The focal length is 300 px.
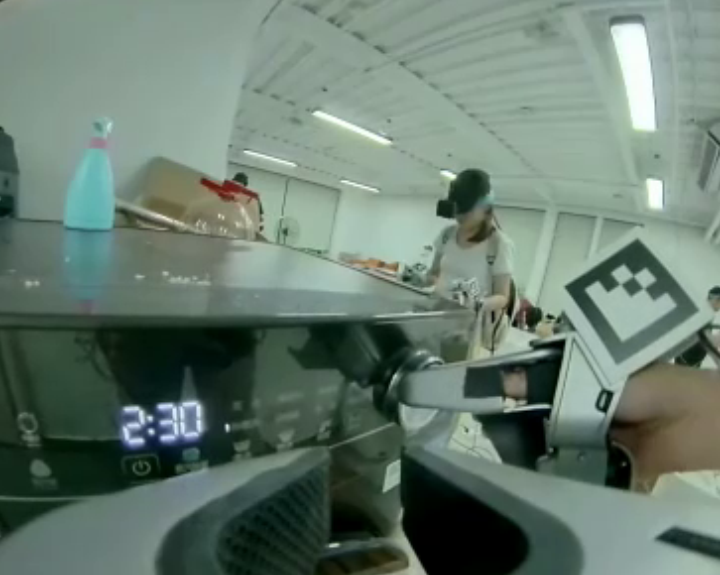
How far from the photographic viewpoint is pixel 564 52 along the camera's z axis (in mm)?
1674

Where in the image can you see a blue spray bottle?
(88,179)

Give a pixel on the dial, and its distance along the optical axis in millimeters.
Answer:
(389, 379), 217 millimeters

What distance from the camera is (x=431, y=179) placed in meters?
5.088

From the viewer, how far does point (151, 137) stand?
1190mm

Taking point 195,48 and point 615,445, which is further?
point 195,48

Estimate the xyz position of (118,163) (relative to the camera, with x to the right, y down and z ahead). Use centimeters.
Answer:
(-110.1, -57.7, 110.9)

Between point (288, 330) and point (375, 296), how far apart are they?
12.8 centimetres

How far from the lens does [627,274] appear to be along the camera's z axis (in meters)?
0.122

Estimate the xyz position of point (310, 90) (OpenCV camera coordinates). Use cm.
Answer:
(-62.9, -249.5, 340.2)

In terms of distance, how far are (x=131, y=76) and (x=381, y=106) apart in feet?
10.106

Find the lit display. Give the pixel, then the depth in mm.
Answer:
(165, 425), 123 mm

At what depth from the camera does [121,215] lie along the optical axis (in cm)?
66.4

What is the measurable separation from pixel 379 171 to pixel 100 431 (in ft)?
18.375

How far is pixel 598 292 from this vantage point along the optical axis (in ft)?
0.425

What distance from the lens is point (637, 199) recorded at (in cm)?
350.7

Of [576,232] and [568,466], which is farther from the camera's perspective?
[576,232]

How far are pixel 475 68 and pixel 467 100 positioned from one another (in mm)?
629

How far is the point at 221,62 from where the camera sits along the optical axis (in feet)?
4.260

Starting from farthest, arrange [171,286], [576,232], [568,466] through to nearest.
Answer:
[576,232], [171,286], [568,466]
